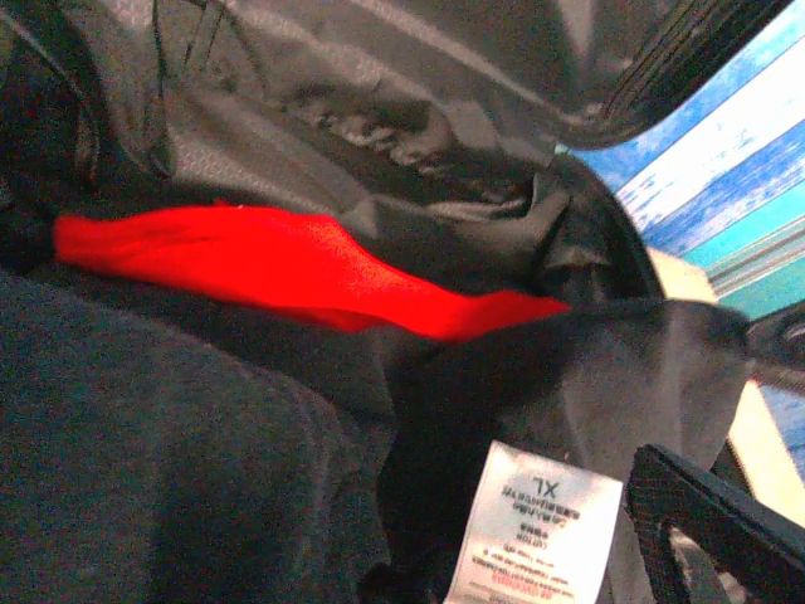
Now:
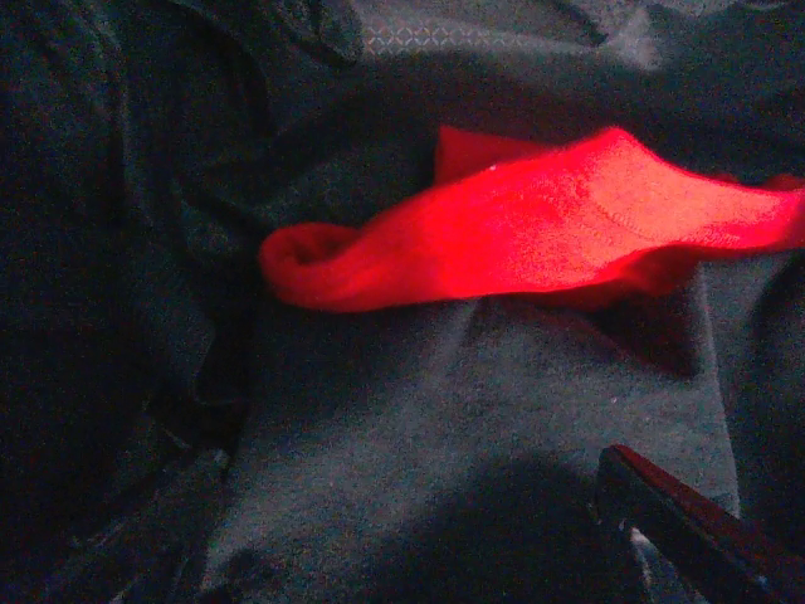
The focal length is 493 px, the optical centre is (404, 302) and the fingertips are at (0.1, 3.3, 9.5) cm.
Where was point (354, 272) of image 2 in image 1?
[118, 241]
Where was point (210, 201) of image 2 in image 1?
[23, 190]
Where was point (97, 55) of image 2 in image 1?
out of view
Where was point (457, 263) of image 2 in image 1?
[197, 258]
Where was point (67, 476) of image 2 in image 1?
out of view
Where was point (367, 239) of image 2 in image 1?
[131, 222]
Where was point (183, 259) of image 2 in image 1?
out of view
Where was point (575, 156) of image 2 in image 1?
[297, 219]
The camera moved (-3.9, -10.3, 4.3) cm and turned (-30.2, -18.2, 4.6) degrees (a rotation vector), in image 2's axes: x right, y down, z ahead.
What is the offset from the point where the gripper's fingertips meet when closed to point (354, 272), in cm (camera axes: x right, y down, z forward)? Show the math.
In image 1: (118, 241)
Lens distortion: small
Corrected for the turn = (118, 241) rotated by (30.2, 18.2, -4.6) degrees = (251, -21)
Parallax in y = -21 - 272 = -293 px
Pixels from centre = -21 - 302 = -323 px
Depth = (focal length * move down - pixels from centre * move ahead) / parallax = (493 * (-10.3) - (-323) * 4.3) / (-293) = (-5077.9 - (-1388.9)) / (-293) = -3689 / (-293) = 12.6 cm
Right of the camera = (x - centre x) * depth / focal length = (354 - 404) * 12.6 / 493 = -1.3 cm
Down from the camera = (y - centre y) * depth / focal length = (272 - 302) * 12.6 / 493 = -0.8 cm
Offset = (right, down, depth) - fingertips = (-1.3, -0.8, 12.6) - (0.1, 3.3, 9.5) = (-1.4, -4.1, 3.1) cm
Is that point where the fingertips would close? no
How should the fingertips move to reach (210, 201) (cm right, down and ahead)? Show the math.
In image 1: (23, 190)
Lens distortion: small
Corrected for the turn = (23, 190) rotated by (30.2, 18.2, -4.6) degrees = (150, -64)
Parallax in y = -64 - 201 = -265 px
Pixels from centre = -64 - 302 = -366 px
Depth = (focal length * move down - pixels from centre * move ahead) / parallax = (493 * (-10.3) - (-366) * 4.3) / (-265) = (-5077.9 - (-1573.8)) / (-265) = -3504.1 / (-265) = 13.2 cm
Right of the camera = (x - centre x) * depth / focal length = (210 - 404) * 13.2 / 493 = -5.2 cm
Down from the camera = (y - centre y) * depth / focal length = (201 - 302) * 13.2 / 493 = -2.7 cm
Offset = (right, down, depth) - fingertips = (-5.2, -2.7, 13.2) - (0.1, 3.3, 9.5) = (-5.3, -6.0, 3.7) cm
Is that point where the fingertips would close? no
